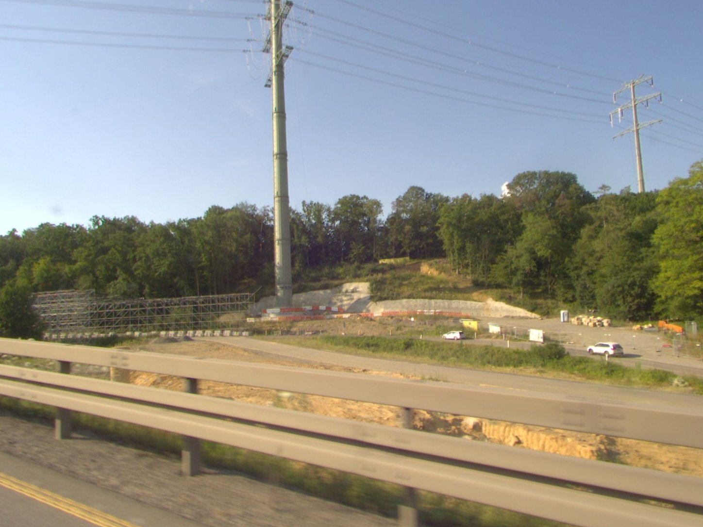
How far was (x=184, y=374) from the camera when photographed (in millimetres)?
44903

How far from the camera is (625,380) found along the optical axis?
47.2 meters

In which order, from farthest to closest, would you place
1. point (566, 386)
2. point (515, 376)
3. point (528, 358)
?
point (528, 358) → point (515, 376) → point (566, 386)

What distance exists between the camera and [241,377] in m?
44.4

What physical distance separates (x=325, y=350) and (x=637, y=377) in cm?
4062

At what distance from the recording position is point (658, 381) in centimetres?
4374

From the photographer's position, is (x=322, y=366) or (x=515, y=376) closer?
(x=515, y=376)

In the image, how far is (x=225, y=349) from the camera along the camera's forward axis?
237ft

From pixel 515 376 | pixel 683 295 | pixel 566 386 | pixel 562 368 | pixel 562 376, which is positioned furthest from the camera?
pixel 683 295

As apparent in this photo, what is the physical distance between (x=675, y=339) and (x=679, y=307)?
13.1 meters

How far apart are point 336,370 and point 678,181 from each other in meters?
54.3

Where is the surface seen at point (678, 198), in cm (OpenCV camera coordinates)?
(4487, -859, 6588)

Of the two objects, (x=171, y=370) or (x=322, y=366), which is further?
(x=322, y=366)

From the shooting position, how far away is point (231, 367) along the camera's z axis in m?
49.9

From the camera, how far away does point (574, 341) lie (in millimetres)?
76362

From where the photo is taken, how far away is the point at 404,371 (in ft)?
146

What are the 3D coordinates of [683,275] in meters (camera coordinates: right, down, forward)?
(47.96, 1.71, 69.15)

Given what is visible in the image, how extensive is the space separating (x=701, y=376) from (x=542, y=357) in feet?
55.2

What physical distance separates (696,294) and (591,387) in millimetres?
33938

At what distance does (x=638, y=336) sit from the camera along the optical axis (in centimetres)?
7482

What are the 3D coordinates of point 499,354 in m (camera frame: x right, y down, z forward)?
(20.70, 12.19, 66.54)

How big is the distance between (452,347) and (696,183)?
40878 mm
